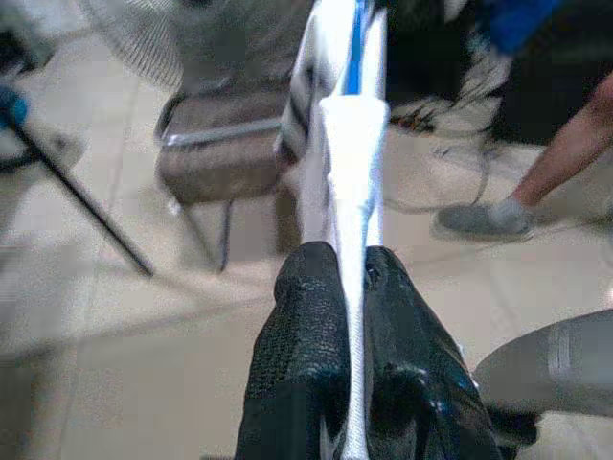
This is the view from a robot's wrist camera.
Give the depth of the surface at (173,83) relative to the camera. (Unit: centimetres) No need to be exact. approx. 88 cm
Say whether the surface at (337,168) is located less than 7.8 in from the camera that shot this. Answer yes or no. yes
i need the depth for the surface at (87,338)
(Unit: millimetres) approx. 1067 mm
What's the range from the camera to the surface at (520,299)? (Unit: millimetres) approx. 984 mm
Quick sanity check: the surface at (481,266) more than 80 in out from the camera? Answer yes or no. no
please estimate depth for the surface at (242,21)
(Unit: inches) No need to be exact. approx. 30 in
